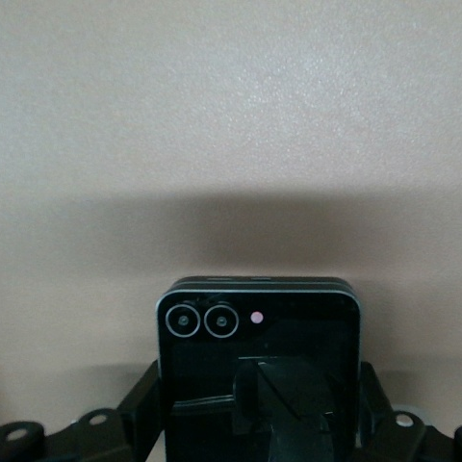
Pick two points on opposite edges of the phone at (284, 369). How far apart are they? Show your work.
Physical span ≈ 7.0 cm
Edge pixels: (160, 369), (358, 369)
Apparent span = 358 - 160 = 198 px
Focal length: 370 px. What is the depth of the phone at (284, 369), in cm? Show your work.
Distance from the camera = focal length · physical span / apparent span = 370 · 7.0 / 198 = 13.1 cm
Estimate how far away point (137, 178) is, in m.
0.134
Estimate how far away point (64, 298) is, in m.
0.142
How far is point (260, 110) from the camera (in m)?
0.129
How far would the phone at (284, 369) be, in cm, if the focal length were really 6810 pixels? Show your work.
Distance from the camera = focal length · physical span / apparent span = 6810 · 7.0 / 198 = 240.8 cm
